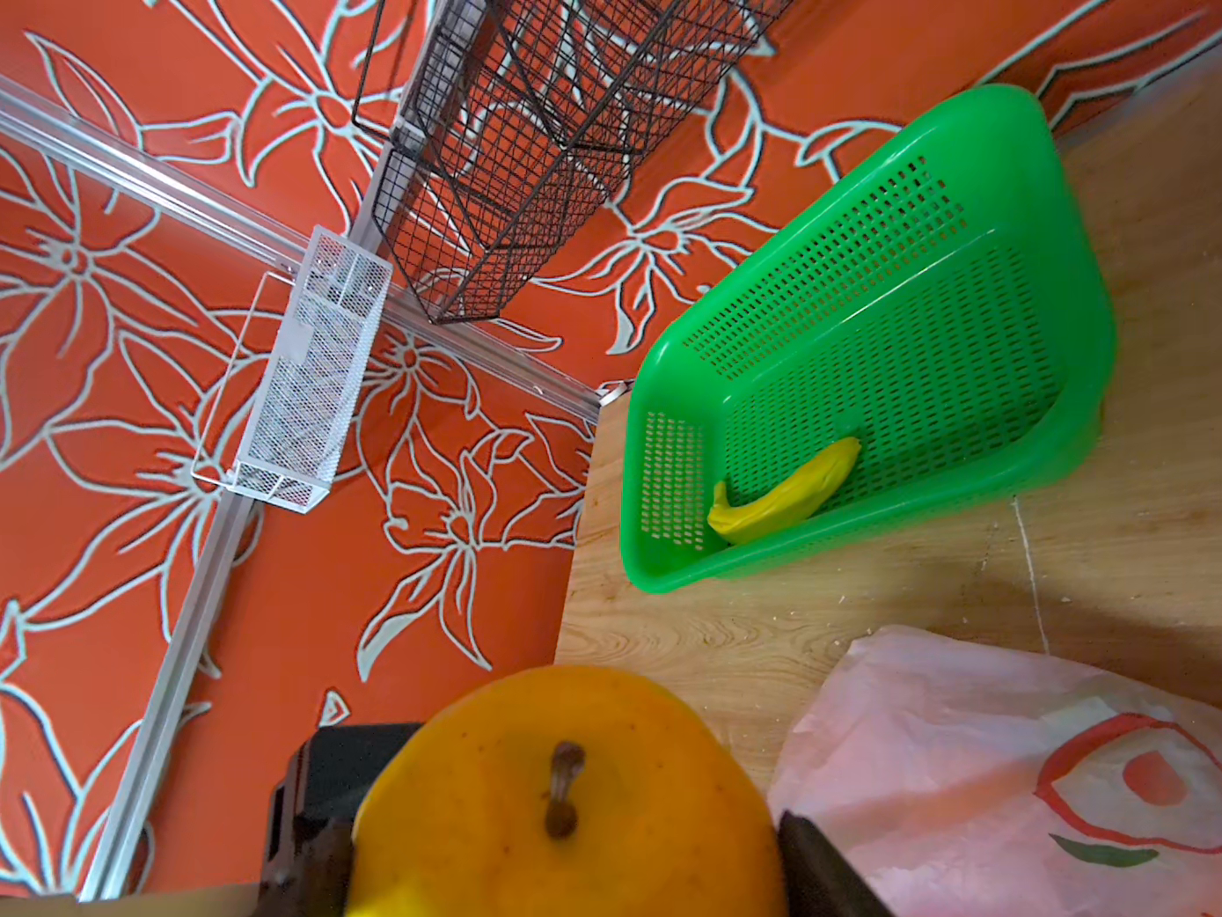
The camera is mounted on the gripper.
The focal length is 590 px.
To slide the green basket @ (915, 327) to the nearest side edge of the photo, which way should it move, right or left?
[1] left
[2] right
[2] right
If this photo were cropped to just its right half, would most of the banana survive the crop?
[1] no
[2] yes
[2] yes
